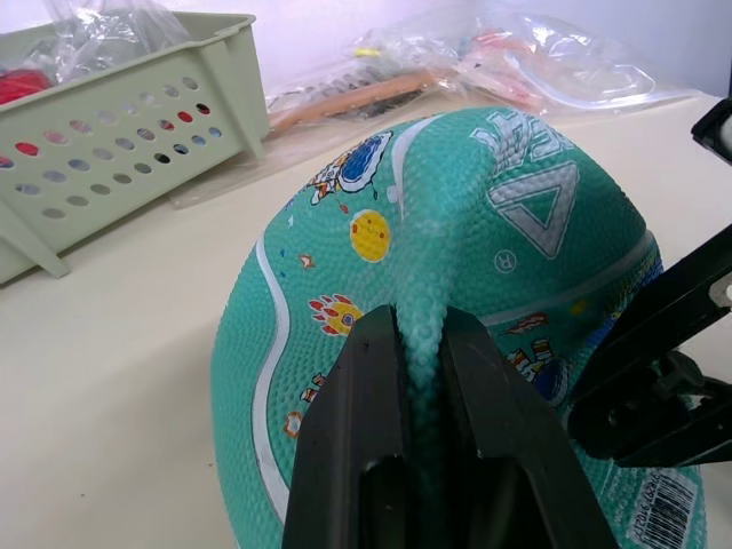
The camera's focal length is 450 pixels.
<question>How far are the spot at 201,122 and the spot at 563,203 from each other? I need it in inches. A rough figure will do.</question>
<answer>They're about 13 in apart.</answer>
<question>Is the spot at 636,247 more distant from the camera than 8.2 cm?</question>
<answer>Yes.</answer>
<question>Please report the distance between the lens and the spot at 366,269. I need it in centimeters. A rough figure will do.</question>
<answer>11 cm or so.</answer>
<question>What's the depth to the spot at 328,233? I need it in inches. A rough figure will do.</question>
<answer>Somewhere near 5 in.</answer>
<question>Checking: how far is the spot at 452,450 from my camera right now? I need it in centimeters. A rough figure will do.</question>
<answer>Approximately 6 cm.</answer>
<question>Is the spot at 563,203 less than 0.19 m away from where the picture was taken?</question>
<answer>Yes.</answer>
